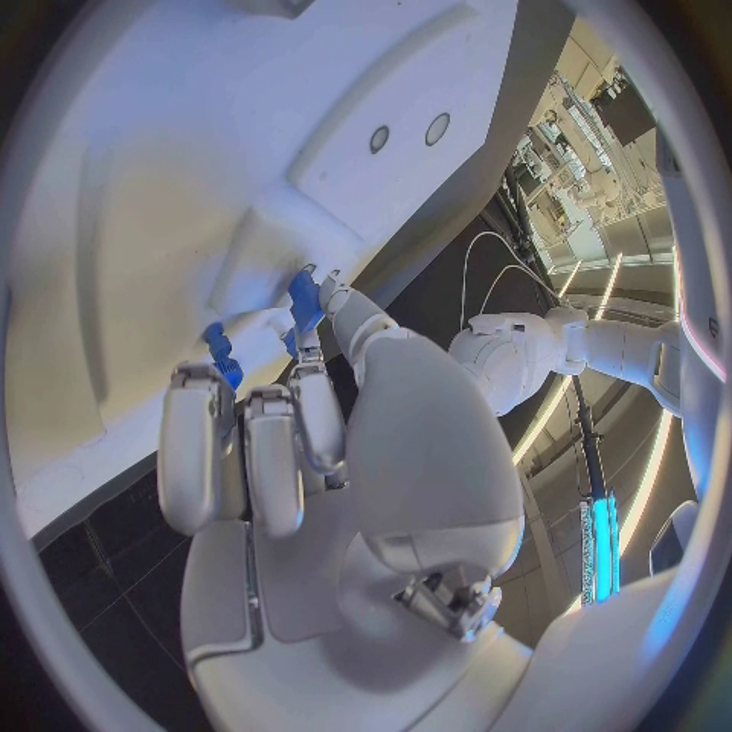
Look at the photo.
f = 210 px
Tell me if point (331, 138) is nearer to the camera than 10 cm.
yes

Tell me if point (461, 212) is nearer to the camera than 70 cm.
yes

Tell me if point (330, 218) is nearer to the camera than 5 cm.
no

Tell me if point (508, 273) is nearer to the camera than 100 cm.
yes

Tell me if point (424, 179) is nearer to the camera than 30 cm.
yes

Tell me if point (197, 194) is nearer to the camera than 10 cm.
yes

